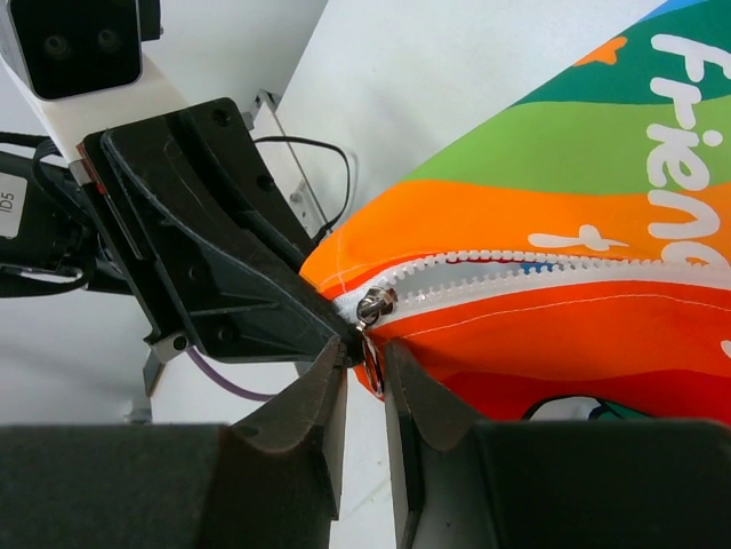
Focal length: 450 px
1. which way to nudge the arm for the white zipper teeth at column 544, row 276, left or right
Use a full sentence.
With the gripper as reference, the white zipper teeth at column 544, row 276 sits to the right.
